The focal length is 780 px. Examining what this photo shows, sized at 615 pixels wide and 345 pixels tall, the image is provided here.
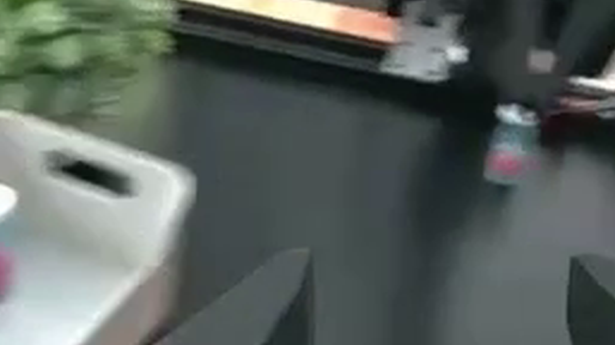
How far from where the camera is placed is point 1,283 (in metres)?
0.425

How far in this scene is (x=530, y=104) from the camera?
0.965ft

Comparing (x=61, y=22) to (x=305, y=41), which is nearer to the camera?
(x=61, y=22)

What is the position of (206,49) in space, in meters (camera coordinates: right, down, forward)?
(-0.088, -0.111, 0.702)

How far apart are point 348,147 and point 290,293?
511mm

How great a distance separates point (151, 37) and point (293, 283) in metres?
0.437

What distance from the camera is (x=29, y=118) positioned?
1.554ft

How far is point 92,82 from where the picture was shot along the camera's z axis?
0.483 m

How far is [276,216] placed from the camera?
1.703 feet

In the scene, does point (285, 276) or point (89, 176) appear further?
point (89, 176)

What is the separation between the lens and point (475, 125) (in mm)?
649

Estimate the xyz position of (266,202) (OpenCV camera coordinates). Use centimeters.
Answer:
(-2.6, 2.0, 53.1)

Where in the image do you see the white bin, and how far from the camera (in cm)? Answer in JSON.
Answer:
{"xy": [82, 226], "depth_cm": 45.2}

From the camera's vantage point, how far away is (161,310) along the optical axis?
42.6 cm

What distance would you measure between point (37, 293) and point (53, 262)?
2.5 centimetres

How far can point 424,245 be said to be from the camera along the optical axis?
51.1 cm

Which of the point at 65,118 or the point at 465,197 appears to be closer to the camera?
the point at 65,118

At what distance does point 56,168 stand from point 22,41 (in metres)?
0.080
